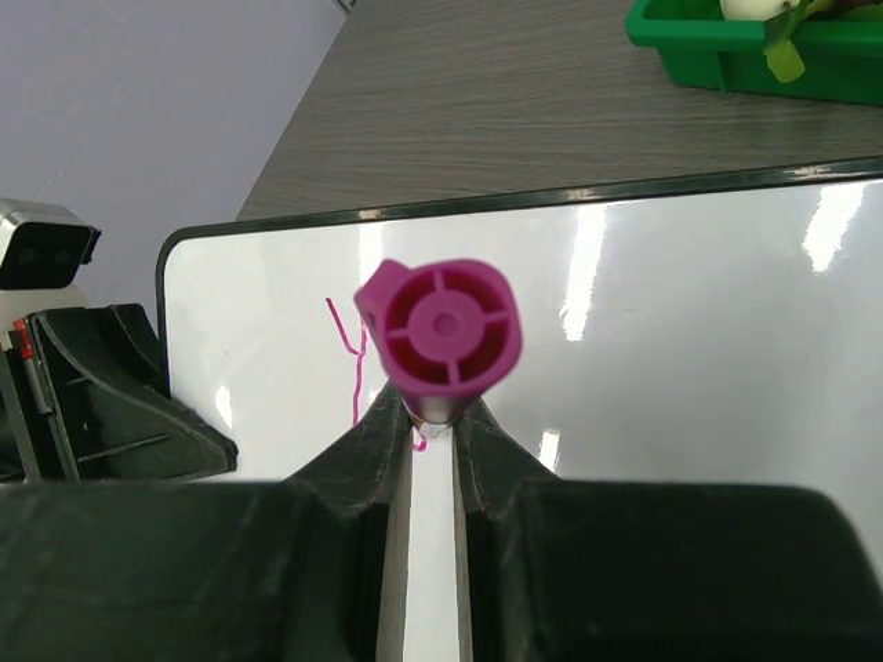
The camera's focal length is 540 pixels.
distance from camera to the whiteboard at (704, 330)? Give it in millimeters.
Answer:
It's about 154 mm away.
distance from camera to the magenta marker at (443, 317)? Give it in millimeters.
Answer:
It's about 63 mm away.
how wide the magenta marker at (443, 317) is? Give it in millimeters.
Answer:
Best guess: 17 mm.
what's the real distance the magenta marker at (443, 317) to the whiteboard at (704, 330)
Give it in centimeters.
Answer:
I get 11.8 cm.
